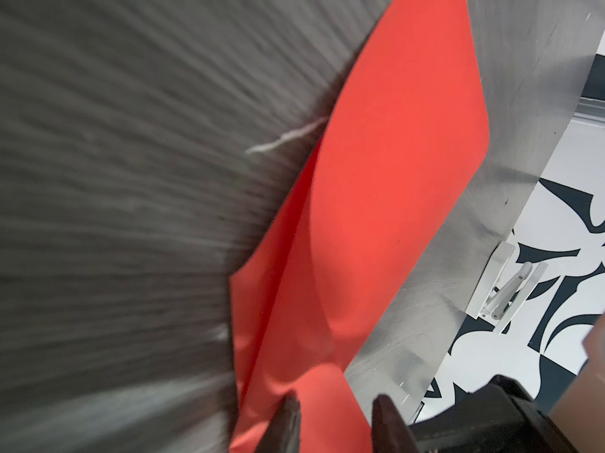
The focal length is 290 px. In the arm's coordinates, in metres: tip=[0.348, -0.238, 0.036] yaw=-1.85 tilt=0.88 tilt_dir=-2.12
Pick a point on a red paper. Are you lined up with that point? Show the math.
Red paper: pixel (380, 202)
Going straight down, the gripper lands at: (311, 398)
Offset right in the image: about 0.043 m
Offset up in the image: about 0.049 m
Image right, in the arm's axes = (cos(yaw), sin(yaw)) = (cos(-1.85), sin(-1.85)) = (-0.276, -0.961)
Image up, in the arm's axes = (-sin(yaw), cos(yaw)) = (0.961, -0.276)
Move = offset right * image right + offset up * image up = 0.043 * (-0.276, -0.961) + 0.049 * (0.961, -0.276) = (0.035, -0.055) m
Goal = tip + move = (0.348, -0.238) + (0.035, -0.055) = (0.383, -0.293) m
Distance to move = sqrt(0.035^2 + (-0.055)^2) = 0.065 m
Lined up (within 0.02 m)? 0.065 >= 0.02, so no
